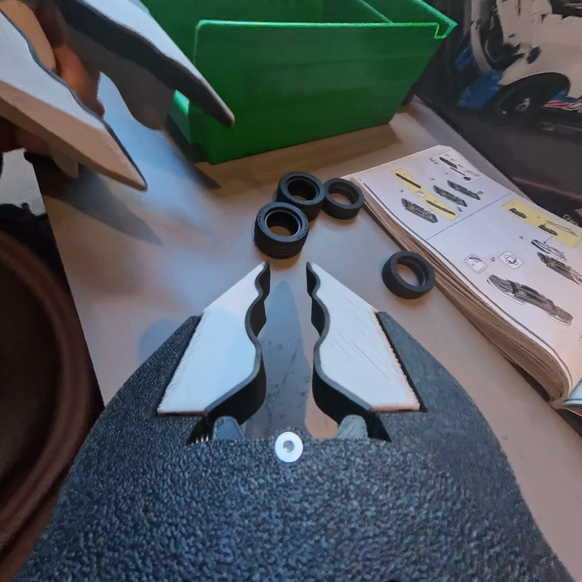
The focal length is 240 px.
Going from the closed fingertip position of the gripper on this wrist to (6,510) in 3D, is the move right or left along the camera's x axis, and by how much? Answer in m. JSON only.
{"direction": "left", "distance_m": 0.139}

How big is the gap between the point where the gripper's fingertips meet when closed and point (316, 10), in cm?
43.2

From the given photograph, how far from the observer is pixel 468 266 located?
0.691 ft

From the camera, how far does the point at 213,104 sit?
0.146m

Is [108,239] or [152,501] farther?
[108,239]

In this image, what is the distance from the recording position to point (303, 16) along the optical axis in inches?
13.48

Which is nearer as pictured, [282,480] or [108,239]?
[282,480]

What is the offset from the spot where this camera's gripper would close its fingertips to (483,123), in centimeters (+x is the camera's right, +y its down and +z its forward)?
(26.7, -21.8, 18.6)

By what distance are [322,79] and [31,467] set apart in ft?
1.115

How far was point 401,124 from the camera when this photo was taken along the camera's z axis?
1.132 feet

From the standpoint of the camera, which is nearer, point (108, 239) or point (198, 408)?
point (198, 408)

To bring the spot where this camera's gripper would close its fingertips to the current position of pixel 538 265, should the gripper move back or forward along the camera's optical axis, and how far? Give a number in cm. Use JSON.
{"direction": "forward", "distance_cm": 6.8}

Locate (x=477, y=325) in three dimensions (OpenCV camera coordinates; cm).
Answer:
(15.9, 3.0, 20.8)

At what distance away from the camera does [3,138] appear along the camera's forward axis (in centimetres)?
15.6

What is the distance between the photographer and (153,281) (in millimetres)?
174

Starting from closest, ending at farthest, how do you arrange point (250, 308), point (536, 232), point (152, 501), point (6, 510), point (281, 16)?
point (152, 501) < point (250, 308) < point (6, 510) < point (536, 232) < point (281, 16)

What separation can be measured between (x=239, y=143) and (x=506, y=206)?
29.7 cm

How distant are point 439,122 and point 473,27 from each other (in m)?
0.099

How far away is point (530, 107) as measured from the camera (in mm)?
295

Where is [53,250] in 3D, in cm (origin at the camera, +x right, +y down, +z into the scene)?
(-19.8, -3.4, 20.4)

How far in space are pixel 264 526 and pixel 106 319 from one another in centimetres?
16.4

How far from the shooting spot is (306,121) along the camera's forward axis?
0.827ft

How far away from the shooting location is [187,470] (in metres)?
0.048

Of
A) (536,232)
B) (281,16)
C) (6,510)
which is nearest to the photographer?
(6,510)

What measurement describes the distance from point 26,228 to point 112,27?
0.190m

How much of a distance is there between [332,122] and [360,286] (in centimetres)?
19.8

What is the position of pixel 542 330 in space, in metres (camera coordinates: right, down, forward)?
(0.189, 0.030, 0.184)
